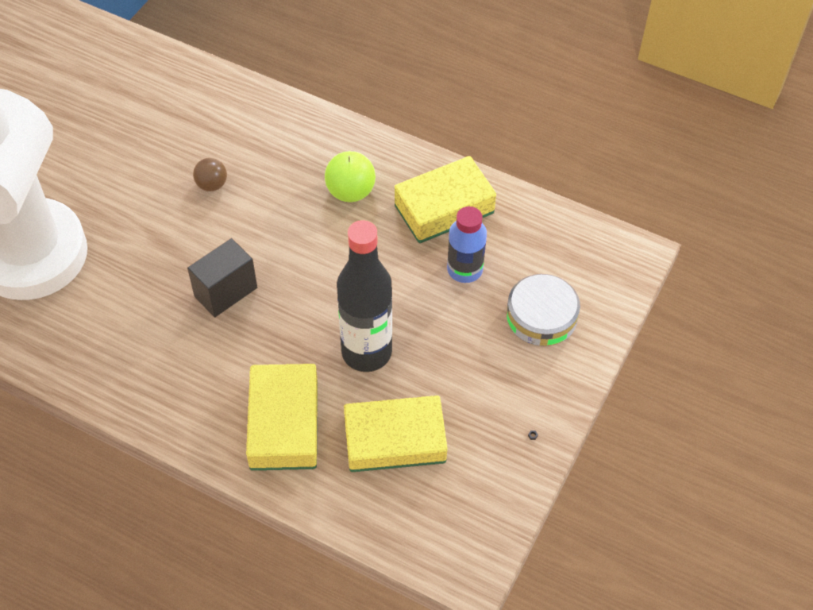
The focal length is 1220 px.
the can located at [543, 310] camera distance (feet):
4.7
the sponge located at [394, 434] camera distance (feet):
4.4
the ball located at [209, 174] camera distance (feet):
5.0
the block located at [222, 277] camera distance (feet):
4.6
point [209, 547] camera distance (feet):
6.9
